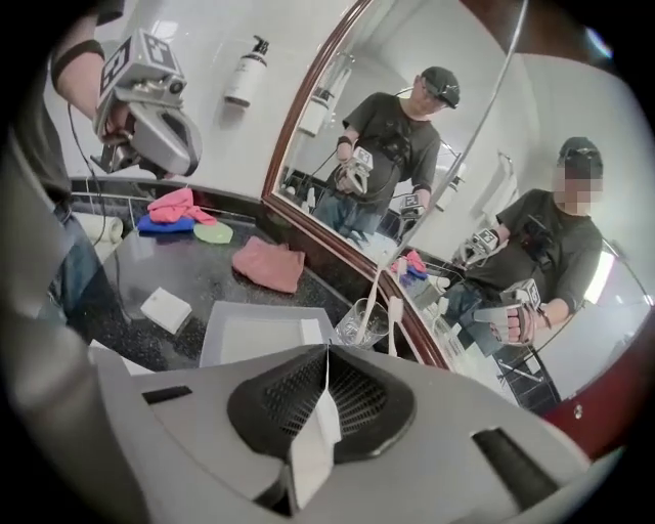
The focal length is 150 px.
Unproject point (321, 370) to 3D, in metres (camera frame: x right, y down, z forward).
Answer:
(-0.005, 0.075, 0.096)

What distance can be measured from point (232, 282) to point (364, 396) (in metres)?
0.310

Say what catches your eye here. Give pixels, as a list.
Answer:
- flat white toiletry packet (313, 450)

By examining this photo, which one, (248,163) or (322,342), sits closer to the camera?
(322,342)

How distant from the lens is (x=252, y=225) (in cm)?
46.1

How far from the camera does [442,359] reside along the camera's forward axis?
0.174 meters

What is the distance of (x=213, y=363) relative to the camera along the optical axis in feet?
0.455

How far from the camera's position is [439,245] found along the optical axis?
81.6 cm

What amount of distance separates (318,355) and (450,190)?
0.742 m

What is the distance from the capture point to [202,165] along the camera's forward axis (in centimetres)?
30.1

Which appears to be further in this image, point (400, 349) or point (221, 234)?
point (221, 234)

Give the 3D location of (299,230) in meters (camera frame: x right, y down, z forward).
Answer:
(-0.077, -0.088, 0.388)

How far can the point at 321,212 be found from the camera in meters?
0.356

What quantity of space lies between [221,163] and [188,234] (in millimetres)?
209

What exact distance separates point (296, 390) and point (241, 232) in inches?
17.87

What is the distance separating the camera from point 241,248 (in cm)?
37.1

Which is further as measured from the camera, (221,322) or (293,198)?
(293,198)

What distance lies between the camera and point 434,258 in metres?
0.903
